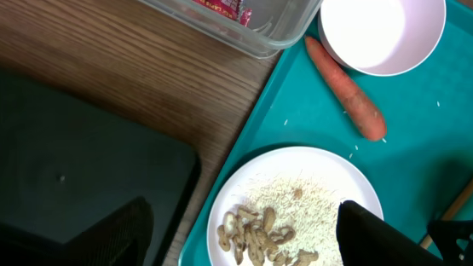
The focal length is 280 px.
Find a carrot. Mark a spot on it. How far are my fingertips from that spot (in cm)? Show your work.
Where the fingertips would meet: at (243, 211), depth: about 9.5 cm
Carrot: at (361, 109), depth: about 27.9 cm
Ahead = object depth - fingertip depth = 27.9 - 9.5 = 18.4 cm
Right of the fingertips: about 11.7 cm
Down from the fingertips: about -3.8 cm
Distance = sqrt(ahead^2 + right^2 + down^2) = sqrt(18.4^2 + 11.7^2 + (-3.8)^2) = 22.1 cm
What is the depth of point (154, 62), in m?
0.291
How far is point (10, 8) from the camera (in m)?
0.279
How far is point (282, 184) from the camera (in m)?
0.293
